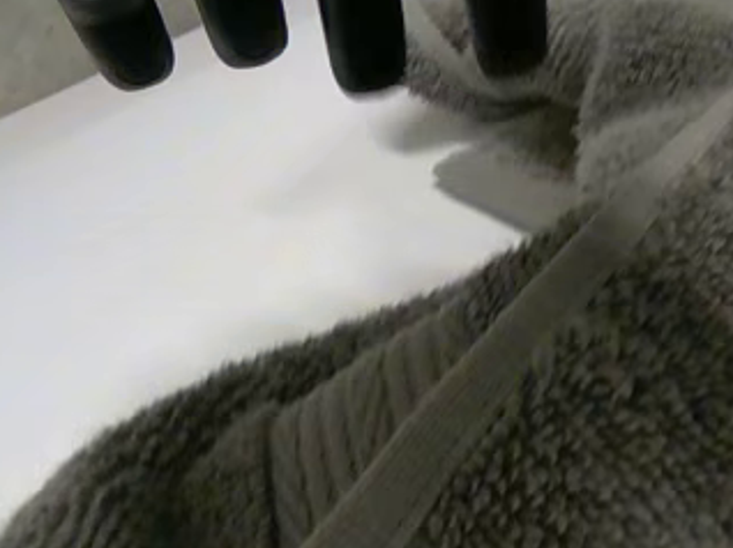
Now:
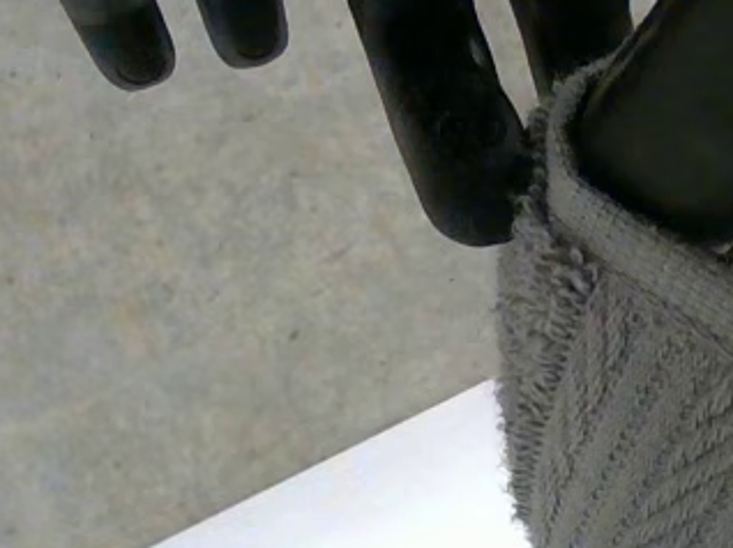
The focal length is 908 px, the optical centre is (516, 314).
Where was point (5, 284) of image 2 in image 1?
out of view
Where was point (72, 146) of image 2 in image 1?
out of view
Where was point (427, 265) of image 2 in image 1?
out of view
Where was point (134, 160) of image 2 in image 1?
out of view
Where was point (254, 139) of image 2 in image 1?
out of view
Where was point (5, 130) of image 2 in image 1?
out of view
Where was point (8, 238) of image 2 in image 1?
out of view
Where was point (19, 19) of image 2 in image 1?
out of view
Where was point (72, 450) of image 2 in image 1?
out of view
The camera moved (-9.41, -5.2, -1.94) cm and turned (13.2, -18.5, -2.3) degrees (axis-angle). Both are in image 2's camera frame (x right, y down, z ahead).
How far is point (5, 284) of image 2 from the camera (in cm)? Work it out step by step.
Match in image 1: out of view, so can't triangulate
Depth by eye: about 63.0 cm
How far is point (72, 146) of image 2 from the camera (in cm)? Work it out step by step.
Match in image 1: out of view, so can't triangulate
Depth by eye: about 63.4 cm
